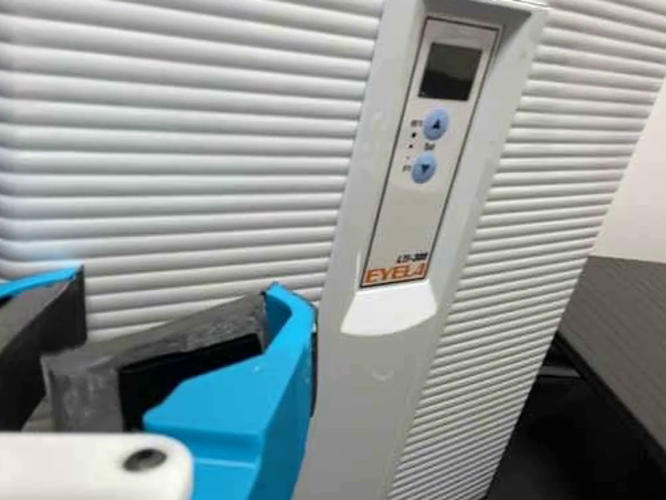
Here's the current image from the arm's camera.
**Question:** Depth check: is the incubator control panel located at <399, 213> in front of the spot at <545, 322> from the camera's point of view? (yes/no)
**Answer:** Yes.

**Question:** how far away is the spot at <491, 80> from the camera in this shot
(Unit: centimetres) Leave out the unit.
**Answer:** 24.3

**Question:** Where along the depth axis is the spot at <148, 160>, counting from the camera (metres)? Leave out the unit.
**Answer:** 0.186

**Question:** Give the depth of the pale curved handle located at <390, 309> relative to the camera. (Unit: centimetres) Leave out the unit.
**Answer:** 27.6

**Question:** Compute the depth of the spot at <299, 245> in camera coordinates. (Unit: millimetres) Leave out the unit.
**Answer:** 231

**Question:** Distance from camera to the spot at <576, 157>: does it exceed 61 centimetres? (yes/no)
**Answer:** No.

